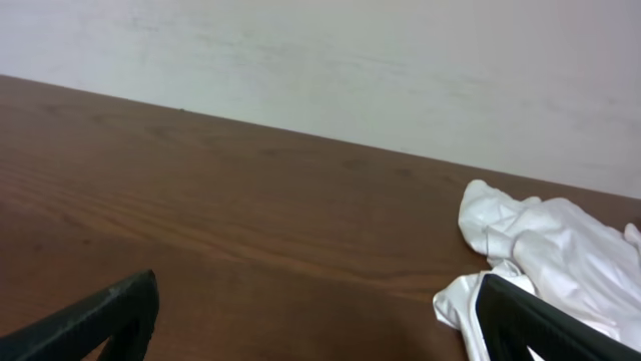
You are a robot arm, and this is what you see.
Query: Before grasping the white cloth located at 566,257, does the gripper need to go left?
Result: no
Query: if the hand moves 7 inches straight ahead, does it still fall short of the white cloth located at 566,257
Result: yes
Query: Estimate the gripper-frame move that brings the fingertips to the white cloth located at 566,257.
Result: 10.9 inches right, 6.2 inches down, 8.7 inches forward
